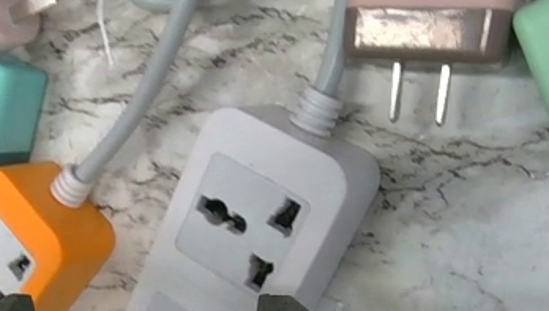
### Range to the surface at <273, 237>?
In camera coordinates, the surface at <273, 237> has a depth of 19.7 cm.

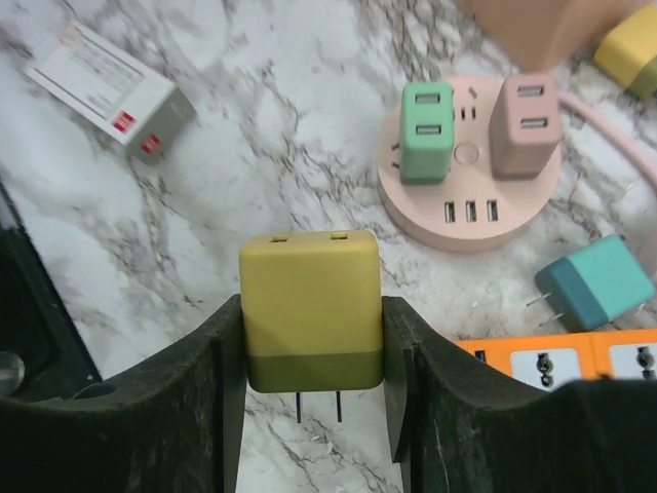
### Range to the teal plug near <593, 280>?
In camera coordinates, the teal plug near <593, 280> has a depth of 23.6 cm.

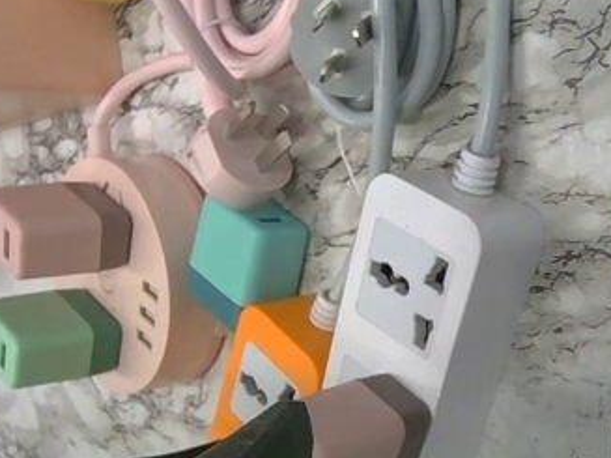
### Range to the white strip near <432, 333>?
In camera coordinates, the white strip near <432, 333> has a depth of 23.9 cm.

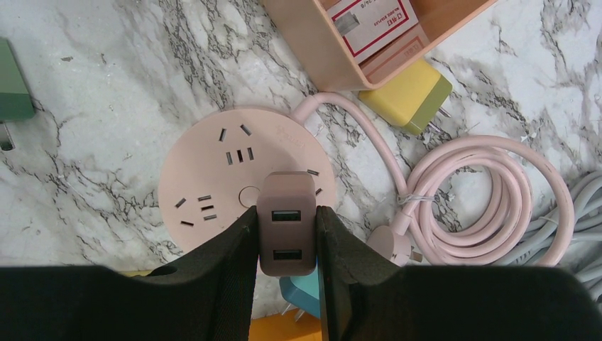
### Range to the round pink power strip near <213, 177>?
In camera coordinates, the round pink power strip near <213, 177> has a depth of 18.2 cm.

